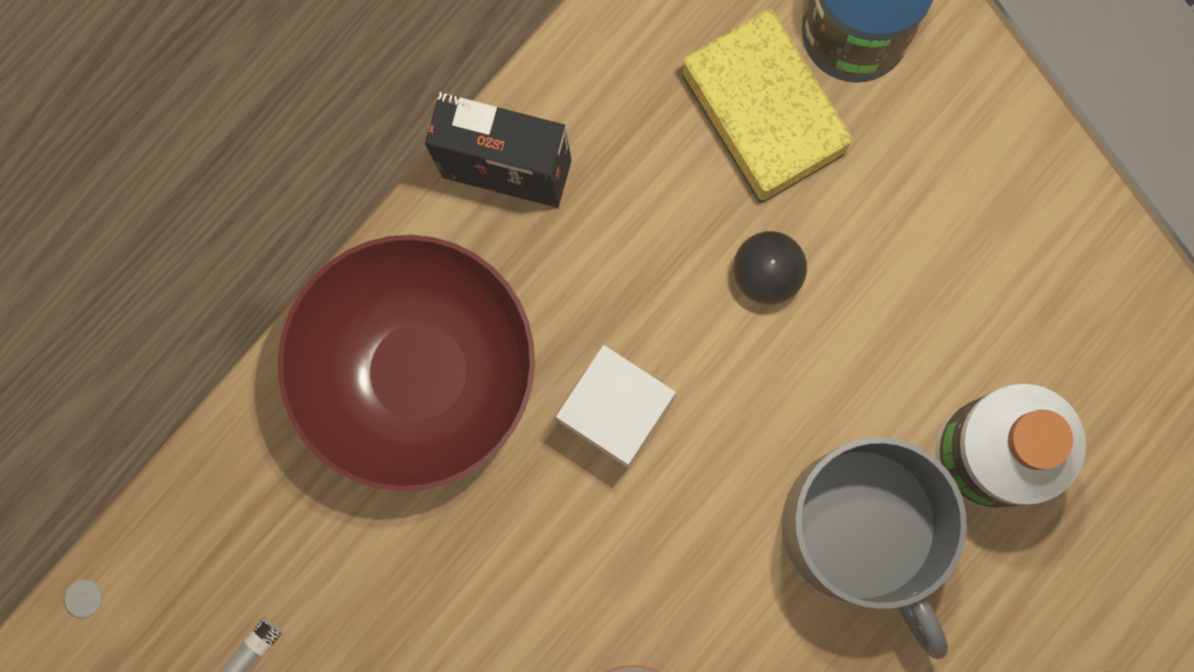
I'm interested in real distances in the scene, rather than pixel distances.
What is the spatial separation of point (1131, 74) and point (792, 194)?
8.29 inches

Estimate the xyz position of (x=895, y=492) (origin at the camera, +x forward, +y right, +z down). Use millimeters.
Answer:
(958, 172, 90)

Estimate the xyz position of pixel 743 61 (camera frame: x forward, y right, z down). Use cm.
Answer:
(96.0, 8.5, -15.9)

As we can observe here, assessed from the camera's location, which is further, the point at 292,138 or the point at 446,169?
the point at 292,138

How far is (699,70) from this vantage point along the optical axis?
37.79 inches

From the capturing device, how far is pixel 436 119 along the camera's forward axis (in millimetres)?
907

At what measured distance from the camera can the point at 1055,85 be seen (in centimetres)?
98.3

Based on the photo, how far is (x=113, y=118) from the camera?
1.878 m

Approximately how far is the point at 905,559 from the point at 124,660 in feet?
1.490

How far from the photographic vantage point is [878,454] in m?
0.961

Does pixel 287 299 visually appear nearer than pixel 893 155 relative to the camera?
No

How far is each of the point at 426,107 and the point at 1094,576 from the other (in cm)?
110.8

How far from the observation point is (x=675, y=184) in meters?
0.988

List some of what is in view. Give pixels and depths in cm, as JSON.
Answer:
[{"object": "sponge", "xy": [766, 106], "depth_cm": 95.6}, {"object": "bowl", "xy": [406, 362], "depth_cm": 97.4}]

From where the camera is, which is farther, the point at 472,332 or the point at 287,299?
the point at 287,299

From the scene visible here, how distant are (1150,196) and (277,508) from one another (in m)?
0.541

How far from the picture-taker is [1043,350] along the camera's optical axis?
38.19 inches

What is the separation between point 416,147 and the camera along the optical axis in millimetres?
1865
